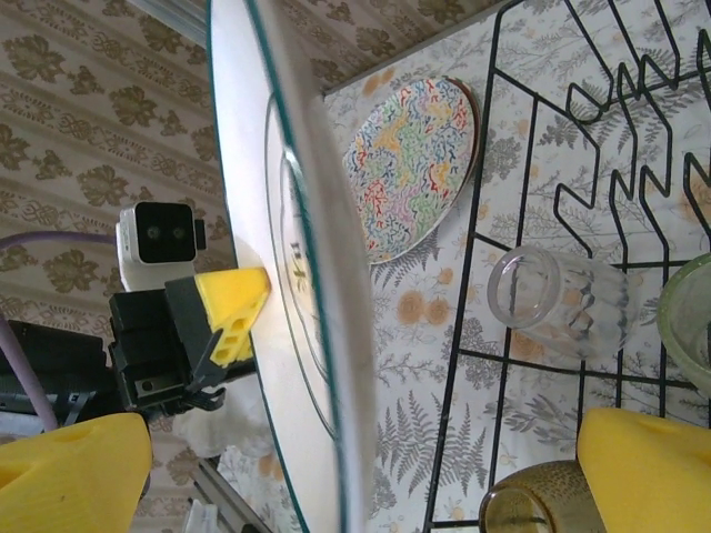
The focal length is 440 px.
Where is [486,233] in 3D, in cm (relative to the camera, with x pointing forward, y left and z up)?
(44.6, -13.1, 3.3)

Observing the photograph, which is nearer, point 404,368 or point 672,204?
point 672,204

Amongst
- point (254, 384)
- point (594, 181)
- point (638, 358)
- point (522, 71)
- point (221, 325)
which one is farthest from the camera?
point (254, 384)

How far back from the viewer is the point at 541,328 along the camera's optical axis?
273 millimetres

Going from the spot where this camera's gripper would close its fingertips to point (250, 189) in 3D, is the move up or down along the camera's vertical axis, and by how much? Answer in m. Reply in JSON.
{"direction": "up", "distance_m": 0.075}

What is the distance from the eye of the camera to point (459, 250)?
18.37 inches

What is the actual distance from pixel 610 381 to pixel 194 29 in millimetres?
804

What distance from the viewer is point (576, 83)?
0.416 metres

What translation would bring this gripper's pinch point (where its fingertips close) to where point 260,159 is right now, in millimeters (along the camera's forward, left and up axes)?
(119, 49, 88)

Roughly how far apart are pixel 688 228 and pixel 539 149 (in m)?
0.158

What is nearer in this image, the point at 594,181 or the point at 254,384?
the point at 594,181

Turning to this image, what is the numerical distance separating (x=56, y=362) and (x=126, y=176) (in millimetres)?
507

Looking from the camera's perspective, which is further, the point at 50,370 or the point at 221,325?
the point at 50,370

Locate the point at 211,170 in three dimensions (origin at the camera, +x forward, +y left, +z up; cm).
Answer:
(78.7, 26.7, 17.4)

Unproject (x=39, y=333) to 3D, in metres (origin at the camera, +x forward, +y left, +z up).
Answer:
(0.281, 0.209, -0.044)

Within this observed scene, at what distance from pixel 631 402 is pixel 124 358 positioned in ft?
1.100

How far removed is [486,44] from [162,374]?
1.685 ft

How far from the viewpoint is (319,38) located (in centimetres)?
73.4

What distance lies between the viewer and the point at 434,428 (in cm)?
42.3

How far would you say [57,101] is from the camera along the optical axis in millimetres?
641

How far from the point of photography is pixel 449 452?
0.403 meters

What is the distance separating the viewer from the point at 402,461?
0.440 metres

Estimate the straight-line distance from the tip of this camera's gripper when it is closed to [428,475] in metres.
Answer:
0.366

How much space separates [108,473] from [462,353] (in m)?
0.369

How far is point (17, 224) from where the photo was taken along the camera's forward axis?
0.616 m

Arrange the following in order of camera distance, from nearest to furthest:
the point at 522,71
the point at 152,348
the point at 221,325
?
the point at 221,325
the point at 152,348
the point at 522,71

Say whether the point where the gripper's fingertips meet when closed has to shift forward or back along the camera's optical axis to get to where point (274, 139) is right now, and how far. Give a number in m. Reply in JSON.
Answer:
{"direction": "forward", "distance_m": 0.105}
